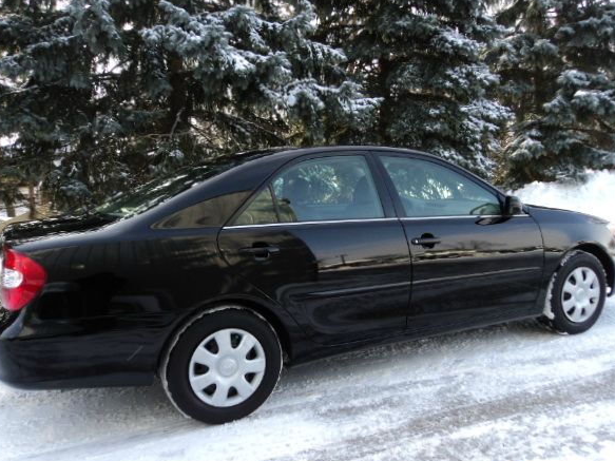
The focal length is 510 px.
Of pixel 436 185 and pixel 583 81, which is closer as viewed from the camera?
pixel 436 185

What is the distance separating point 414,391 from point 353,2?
25.0 ft

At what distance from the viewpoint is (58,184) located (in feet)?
19.9

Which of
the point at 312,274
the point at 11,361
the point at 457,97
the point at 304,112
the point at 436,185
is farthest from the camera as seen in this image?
the point at 457,97

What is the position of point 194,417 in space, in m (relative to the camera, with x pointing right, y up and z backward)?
(-0.62, -1.02, -2.77)

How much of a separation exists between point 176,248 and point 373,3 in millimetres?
7578

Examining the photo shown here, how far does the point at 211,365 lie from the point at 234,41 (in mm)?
4476

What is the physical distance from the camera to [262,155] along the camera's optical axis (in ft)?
10.6

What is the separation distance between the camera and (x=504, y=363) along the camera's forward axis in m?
3.54

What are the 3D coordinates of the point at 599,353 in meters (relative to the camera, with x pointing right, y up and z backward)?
(2.10, -0.88, -3.65)

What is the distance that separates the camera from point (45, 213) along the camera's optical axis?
6.65 metres

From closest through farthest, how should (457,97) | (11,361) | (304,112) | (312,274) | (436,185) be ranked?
(11,361) → (312,274) → (436,185) → (304,112) → (457,97)

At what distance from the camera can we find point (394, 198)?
338 cm

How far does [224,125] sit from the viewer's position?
7246 mm

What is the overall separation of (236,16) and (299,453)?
4.74m

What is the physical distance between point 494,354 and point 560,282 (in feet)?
2.75

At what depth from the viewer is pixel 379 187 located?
3.38m

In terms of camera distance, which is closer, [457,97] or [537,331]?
[537,331]

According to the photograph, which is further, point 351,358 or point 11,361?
point 351,358

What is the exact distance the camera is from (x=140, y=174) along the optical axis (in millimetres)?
6593

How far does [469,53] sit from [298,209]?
243 inches

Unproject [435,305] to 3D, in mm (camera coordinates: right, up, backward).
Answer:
(856, -502, -3405)

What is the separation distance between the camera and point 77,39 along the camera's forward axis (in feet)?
18.5
